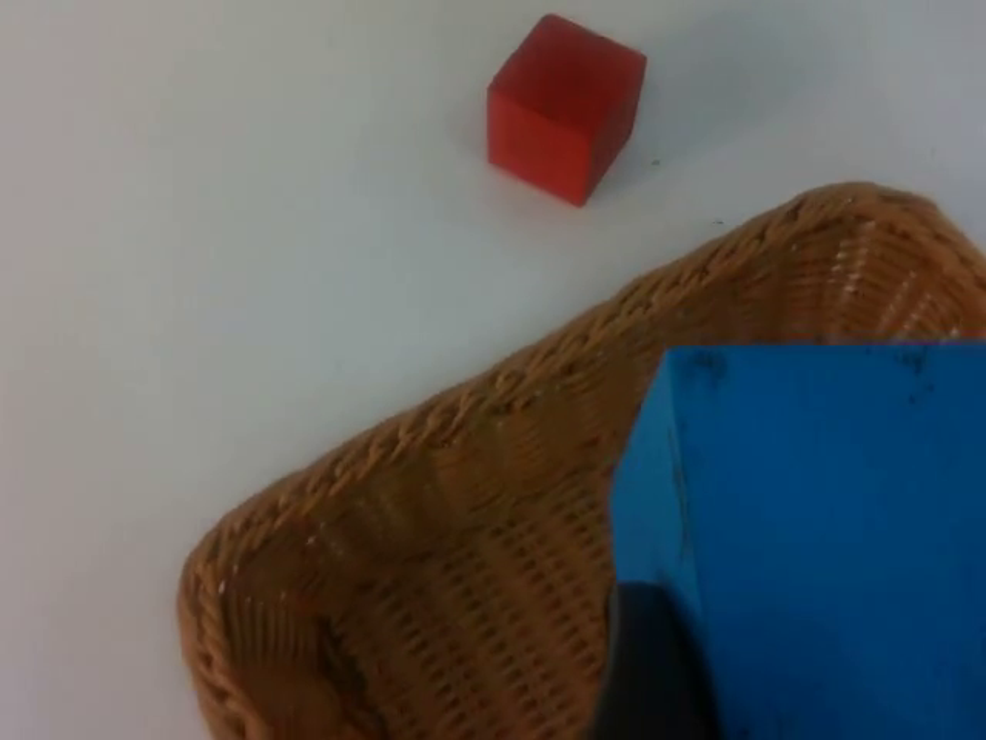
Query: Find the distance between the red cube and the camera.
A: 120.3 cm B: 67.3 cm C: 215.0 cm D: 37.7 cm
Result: D
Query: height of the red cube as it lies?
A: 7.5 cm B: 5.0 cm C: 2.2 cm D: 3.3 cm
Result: B
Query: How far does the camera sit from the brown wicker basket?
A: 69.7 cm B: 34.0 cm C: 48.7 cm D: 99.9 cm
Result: B
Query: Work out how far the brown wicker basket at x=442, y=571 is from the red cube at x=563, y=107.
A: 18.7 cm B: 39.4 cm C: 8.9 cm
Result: A
